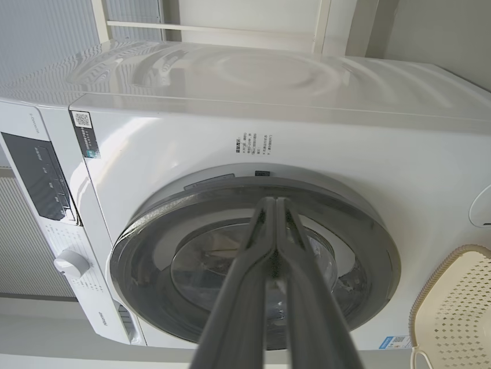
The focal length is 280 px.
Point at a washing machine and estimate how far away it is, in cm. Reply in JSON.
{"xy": [158, 133], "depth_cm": 34.4}
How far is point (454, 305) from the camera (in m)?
0.48
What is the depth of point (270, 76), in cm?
47.1
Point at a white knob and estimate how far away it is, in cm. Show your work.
Pixel: (70, 263)
Opposite edges: (60, 253), (81, 275)
Size in the image = sqrt((81 - 60)^2 + (275 - 253)^2) = 30 px
Actual size ≈ 5.0 cm
Depth = focal length * actual size / size in the image = 280 * 5.0 / 30 = 46.7 cm
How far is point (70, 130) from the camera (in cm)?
34.1
